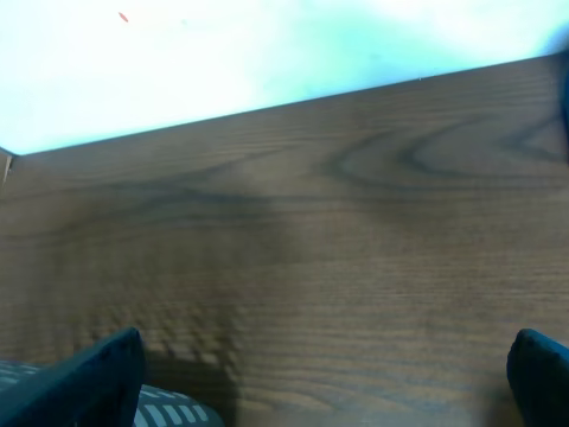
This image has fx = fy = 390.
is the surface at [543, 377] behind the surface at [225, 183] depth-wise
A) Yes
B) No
B
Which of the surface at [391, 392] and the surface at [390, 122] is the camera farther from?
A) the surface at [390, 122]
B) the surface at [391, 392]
A
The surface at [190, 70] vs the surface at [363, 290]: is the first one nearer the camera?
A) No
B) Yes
A
